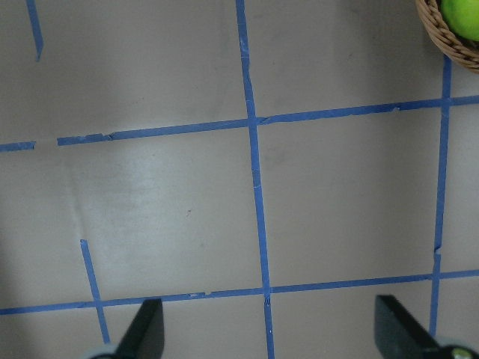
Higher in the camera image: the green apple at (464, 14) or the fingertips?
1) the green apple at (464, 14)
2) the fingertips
1

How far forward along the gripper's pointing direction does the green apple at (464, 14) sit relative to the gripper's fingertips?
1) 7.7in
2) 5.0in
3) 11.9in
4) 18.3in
1

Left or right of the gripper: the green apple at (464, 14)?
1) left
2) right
2

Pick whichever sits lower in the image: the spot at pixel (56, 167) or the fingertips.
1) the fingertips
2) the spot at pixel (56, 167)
1

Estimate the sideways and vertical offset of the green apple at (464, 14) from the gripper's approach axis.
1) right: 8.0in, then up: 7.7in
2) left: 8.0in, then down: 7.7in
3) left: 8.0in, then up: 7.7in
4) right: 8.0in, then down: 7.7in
1

